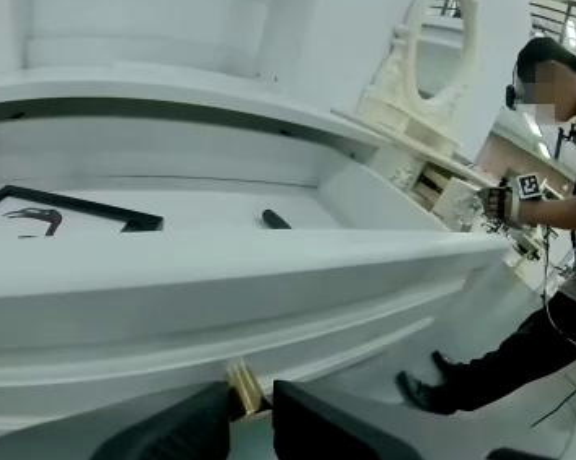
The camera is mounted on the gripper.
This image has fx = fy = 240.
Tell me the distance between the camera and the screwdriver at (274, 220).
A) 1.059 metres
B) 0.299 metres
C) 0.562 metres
B)
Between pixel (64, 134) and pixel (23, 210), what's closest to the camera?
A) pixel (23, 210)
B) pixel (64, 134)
A)
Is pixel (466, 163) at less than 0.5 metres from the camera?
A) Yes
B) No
B)
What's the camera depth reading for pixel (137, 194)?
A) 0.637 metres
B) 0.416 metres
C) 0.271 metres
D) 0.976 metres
C)
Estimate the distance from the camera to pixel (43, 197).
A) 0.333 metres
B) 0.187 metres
B)
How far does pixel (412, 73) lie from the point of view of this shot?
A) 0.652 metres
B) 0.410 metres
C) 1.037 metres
C)
